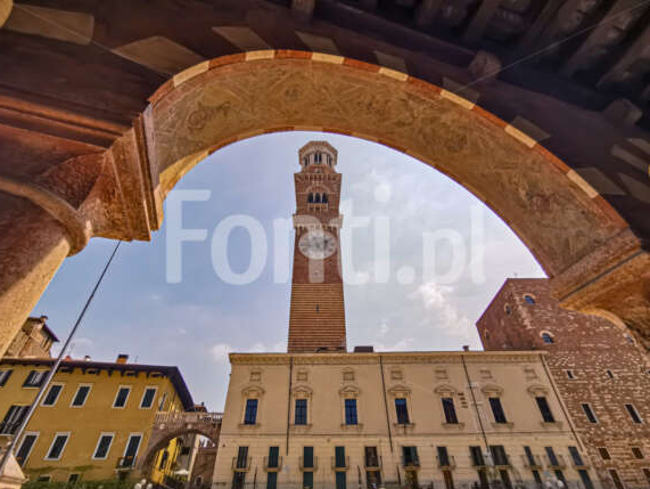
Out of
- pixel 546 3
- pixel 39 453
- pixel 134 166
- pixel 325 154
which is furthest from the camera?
pixel 325 154

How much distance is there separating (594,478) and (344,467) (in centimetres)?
1316

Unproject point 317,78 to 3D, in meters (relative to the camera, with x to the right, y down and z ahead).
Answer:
(-0.07, -1.47, 2.95)

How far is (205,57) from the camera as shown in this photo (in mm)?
2309

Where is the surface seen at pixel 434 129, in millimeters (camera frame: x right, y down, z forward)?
(1101, -1158, 3336)

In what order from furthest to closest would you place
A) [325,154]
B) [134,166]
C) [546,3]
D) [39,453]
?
1. [325,154]
2. [39,453]
3. [546,3]
4. [134,166]

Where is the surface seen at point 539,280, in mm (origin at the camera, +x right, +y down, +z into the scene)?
(16549, 2819, 25467)

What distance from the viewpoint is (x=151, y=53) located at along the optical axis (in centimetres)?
214

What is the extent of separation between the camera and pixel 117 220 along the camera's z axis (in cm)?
206

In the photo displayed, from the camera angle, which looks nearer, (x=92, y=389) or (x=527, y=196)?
(x=527, y=196)

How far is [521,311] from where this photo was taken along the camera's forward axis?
23.9 metres

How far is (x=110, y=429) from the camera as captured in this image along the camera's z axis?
18693 millimetres

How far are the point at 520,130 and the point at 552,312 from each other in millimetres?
26042

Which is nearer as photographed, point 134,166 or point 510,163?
point 134,166

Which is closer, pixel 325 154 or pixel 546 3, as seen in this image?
pixel 546 3

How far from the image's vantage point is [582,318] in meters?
22.7

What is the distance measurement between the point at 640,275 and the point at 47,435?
2543cm

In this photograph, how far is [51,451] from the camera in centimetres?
1762

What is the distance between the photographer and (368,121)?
3.46 meters

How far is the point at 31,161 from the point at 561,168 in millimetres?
3555

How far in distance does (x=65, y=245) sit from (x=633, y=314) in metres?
3.75

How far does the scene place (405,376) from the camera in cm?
1995

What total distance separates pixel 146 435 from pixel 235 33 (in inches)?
892
